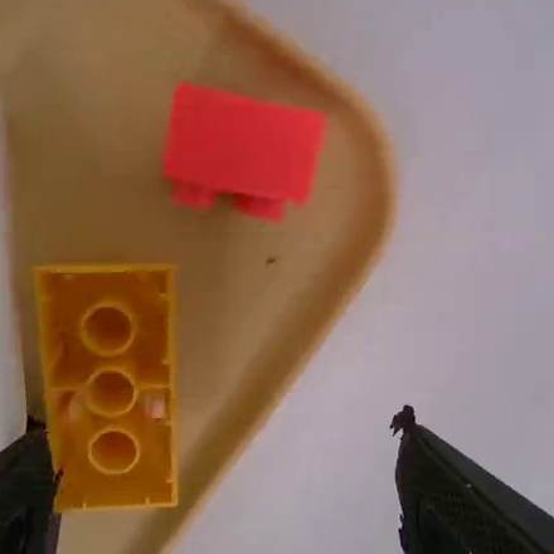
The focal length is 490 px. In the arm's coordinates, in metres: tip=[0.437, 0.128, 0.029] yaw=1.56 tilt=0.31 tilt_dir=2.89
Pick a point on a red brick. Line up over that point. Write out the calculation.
Red brick: pixel (246, 145)
Going straight down, the gripper lands at: (212, 366)
Gap right in the image ≈ 0.006 m
Gap up in the image ≈ 0.060 m
Image right, in the arm's axes = (cos(yaw), sin(yaw)) = (cos(1.56), sin(1.56)) = (0.011, 1.000)
Image up, in the arm's axes = (-sin(yaw), cos(yaw)) = (-1.000, 0.011)
Move = gap right × image right + gap up × image up = 0.006 × (0.011, 1.000) + 0.060 × (-1.000, 0.011) = (-0.060, 0.007) m
New position = tip + move = (0.437, 0.128) + (-0.060, 0.007) = (0.377, 0.135) m
Length of the move = √((-0.060)² + 0.007²) = 0.060 m
Lined up to begin with (within 0.02 m)? 0.060 ≥ 0.02, so no
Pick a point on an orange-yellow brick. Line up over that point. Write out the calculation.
Orange-yellow brick: pixel (111, 385)
Going straight down, the gripper lands at: (212, 366)
Gap right in the image ≈ -0.026 m
Gap up in the image ≈ 0.003 m
Image right, in the arm's axes = (cos(yaw), sin(yaw)) = (cos(1.56), sin(1.56)) = (0.011, 1.000)
Image up, in the arm's axes = (-sin(yaw), cos(yaw)) = (-1.000, 0.011)
Move = gap right × image right + gap up × image up = -0.026 × (0.011, 1.000) + 0.003 × (-1.000, 0.011) = (-0.003, -0.026) m
New position = tip + move = (0.437, 0.128) + (-0.003, -0.026) = (0.434, 0.102) m
Length of the move = √((-0.003)² + (-0.026)²) = 0.026 m
Lined up to begin with (within 0.02 m)? 0.026 ≥ 0.02, so no
